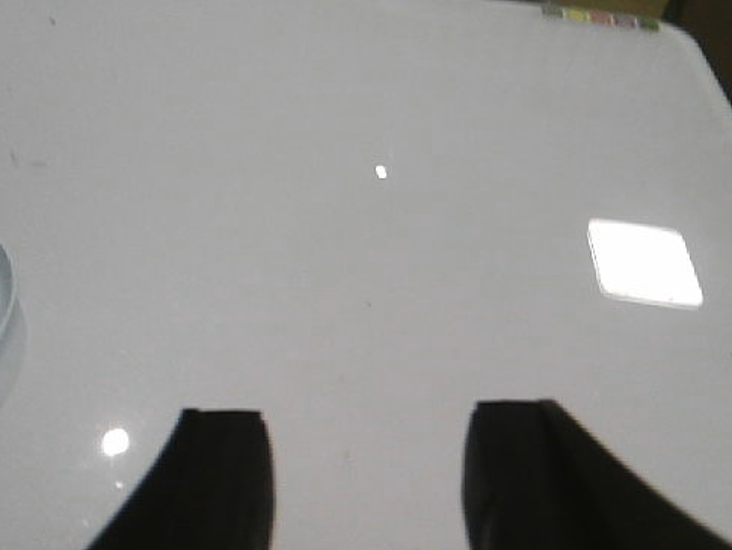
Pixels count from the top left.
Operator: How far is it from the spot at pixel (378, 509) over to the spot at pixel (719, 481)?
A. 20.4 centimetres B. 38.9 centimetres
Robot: A
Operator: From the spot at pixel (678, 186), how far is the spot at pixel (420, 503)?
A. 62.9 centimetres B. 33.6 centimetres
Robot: A
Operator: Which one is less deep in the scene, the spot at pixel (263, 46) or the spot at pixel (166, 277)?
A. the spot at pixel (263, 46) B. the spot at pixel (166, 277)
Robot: B
